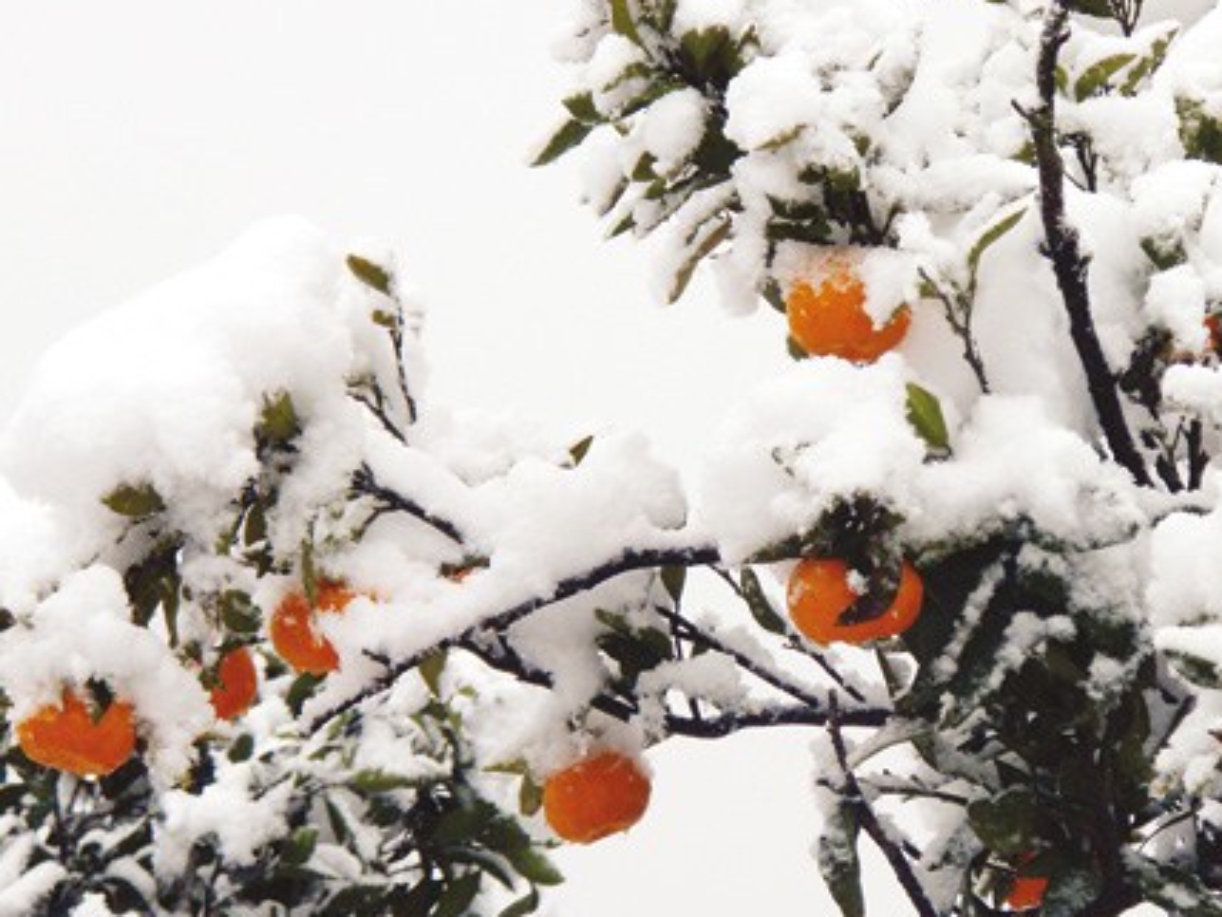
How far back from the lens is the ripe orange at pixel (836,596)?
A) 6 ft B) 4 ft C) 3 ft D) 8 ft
B) 4 ft

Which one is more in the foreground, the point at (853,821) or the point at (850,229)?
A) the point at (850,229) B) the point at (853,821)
A) the point at (850,229)

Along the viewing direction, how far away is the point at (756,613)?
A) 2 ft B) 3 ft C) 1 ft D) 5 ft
D) 5 ft

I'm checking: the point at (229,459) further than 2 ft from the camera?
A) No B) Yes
B) Yes

